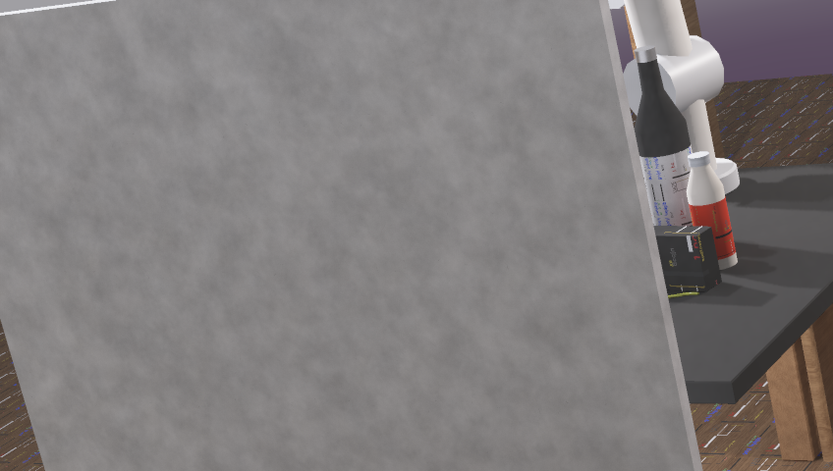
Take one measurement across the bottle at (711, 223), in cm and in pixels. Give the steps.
Physical span ~ 16.9 cm
Edges: (697, 152), (720, 269)
Apparent span = sqrt((720 - 697)**2 + (269 - 152)**2) = 119 px
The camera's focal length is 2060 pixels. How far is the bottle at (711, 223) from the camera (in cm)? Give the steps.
Distance = focal length * physical span / apparent span = 2060 * 16.9 / 119 = 292.6 cm
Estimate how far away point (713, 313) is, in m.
2.706
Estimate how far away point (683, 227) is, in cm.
282.4
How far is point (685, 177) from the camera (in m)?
2.946
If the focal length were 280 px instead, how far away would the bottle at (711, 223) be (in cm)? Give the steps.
Distance = focal length * physical span / apparent span = 280 * 16.9 / 119 = 39.8 cm
